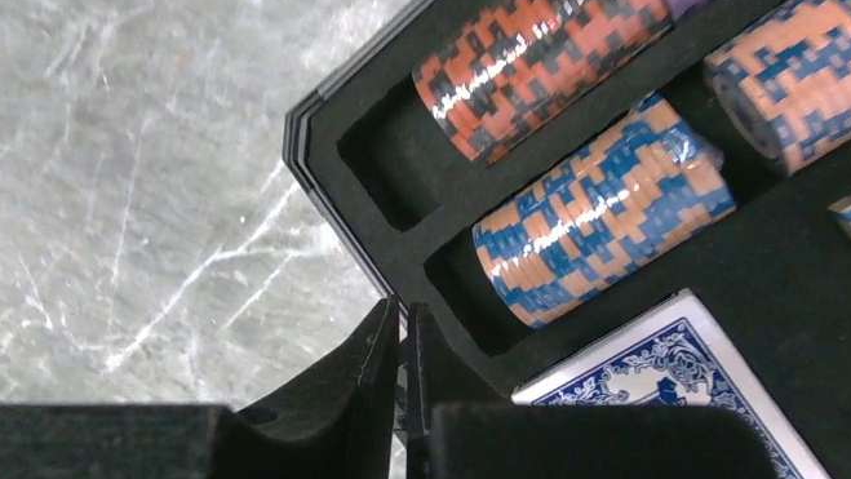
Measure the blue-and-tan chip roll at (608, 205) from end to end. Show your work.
Actual span ≈ 6.8 cm
Edge pixels: (490, 279), (707, 144)
Apparent span = √((707 − 490)² + (279 − 144)²) = 256 px
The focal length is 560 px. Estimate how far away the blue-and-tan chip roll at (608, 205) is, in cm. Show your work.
Depth = focal length × actual span / apparent span = 560 × 6.8 / 256 = 14.9 cm
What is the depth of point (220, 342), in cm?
28.9
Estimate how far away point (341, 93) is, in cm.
18.9
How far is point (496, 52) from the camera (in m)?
0.155
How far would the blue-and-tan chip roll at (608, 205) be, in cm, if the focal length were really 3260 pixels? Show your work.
Depth = focal length × actual span / apparent span = 3260 × 6.8 / 256 = 86.6 cm
